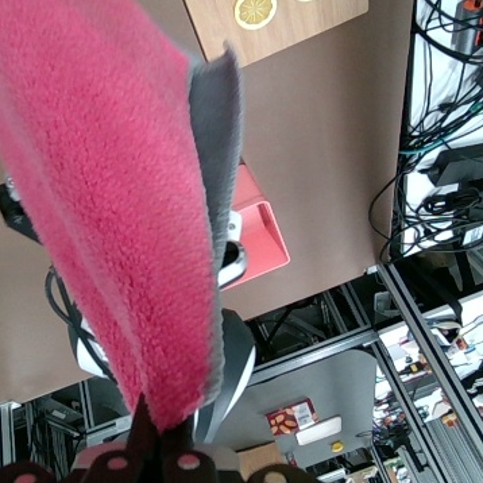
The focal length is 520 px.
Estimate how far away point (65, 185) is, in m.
0.147
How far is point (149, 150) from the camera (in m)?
0.153
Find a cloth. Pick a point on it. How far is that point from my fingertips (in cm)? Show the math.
Where the fingertips would meet: at (165, 422), depth ≈ 16.4 cm
Cloth: at (101, 151), depth ≈ 14.9 cm
Ahead = object depth - fingertip depth = 14.9 - 16.4 = -1.5 cm
Right of the fingertips ≈ -1.7 cm
Down from the fingertips ≈ -8.3 cm
Distance = sqrt(ahead^2 + right^2 + down^2) = sqrt((-1.5)^2 + (-1.7)^2 + (-8.3)^2) = 8.6 cm
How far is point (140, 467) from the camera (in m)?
0.117
